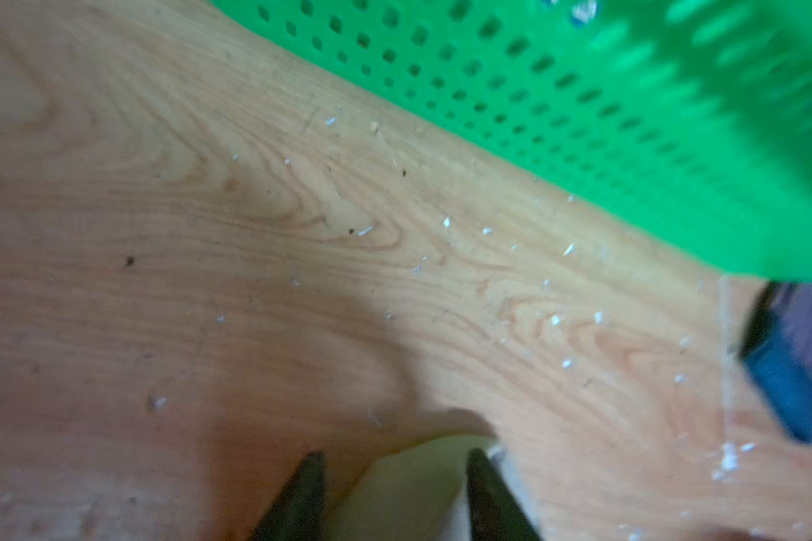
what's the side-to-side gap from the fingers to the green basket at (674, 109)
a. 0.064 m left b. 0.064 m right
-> b. 0.064 m right
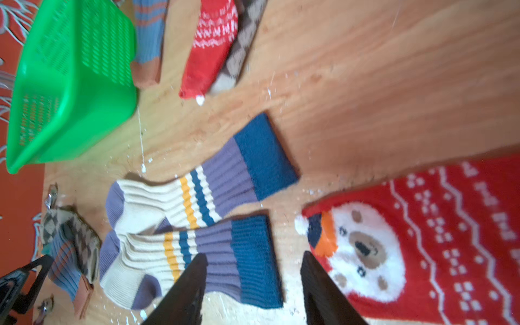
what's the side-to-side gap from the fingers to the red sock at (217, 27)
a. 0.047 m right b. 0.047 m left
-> b. 0.047 m left
